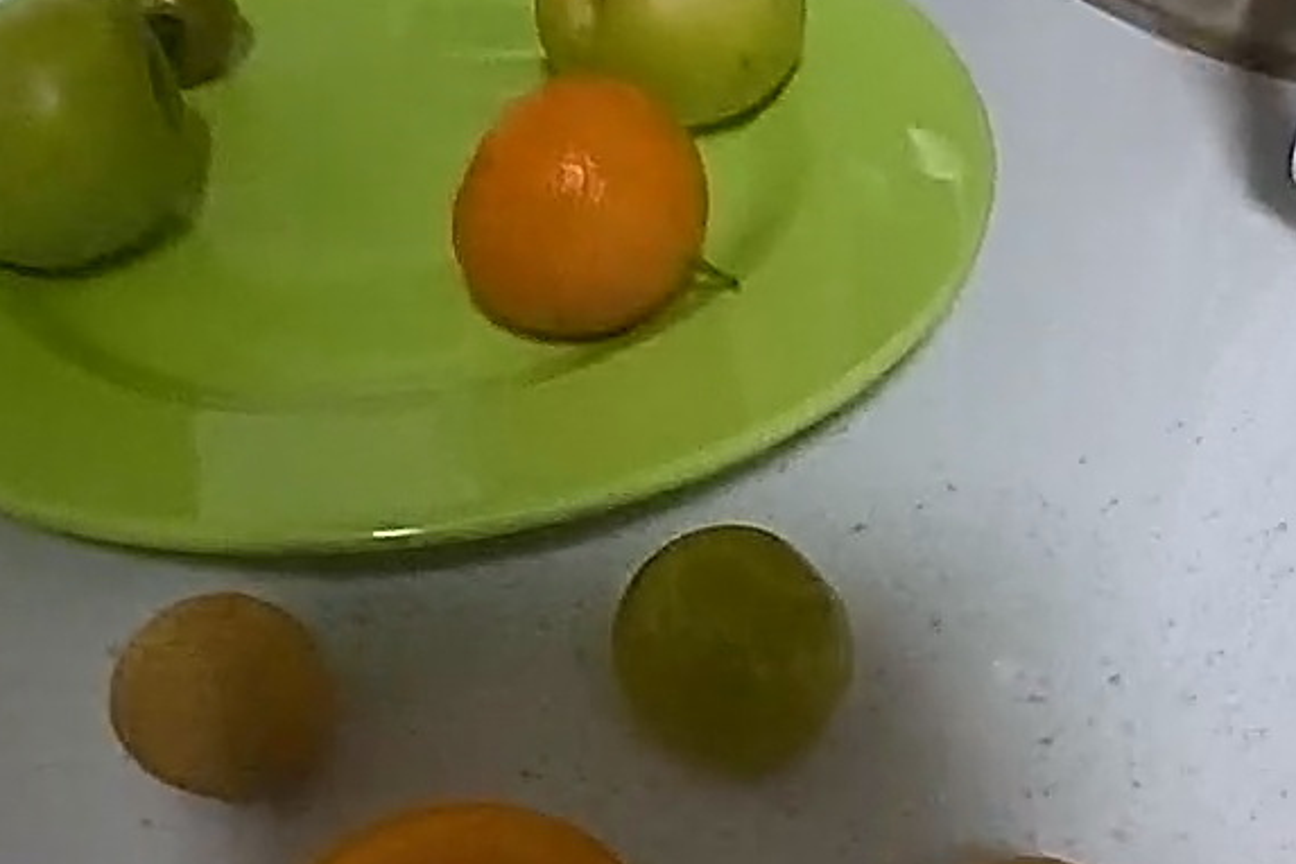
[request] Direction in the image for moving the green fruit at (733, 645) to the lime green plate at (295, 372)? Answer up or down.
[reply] up
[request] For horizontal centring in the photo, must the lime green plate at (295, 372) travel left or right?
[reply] right
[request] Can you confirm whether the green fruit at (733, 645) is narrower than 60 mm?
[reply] yes
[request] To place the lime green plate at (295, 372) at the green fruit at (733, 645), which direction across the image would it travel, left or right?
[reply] right
